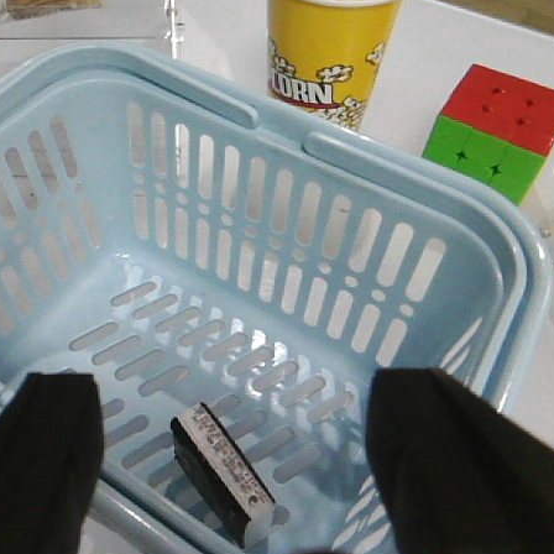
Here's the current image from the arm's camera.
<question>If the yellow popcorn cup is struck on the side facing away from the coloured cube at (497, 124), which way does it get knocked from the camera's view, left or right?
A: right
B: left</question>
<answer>A</answer>
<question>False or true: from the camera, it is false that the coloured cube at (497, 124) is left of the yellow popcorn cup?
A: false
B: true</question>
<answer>B</answer>
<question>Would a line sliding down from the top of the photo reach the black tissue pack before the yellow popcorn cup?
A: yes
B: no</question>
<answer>B</answer>
